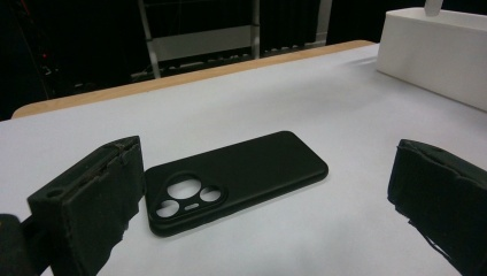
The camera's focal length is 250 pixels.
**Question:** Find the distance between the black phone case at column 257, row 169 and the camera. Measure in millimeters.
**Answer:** 233 millimeters

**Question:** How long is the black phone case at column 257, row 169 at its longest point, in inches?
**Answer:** 6.3 inches

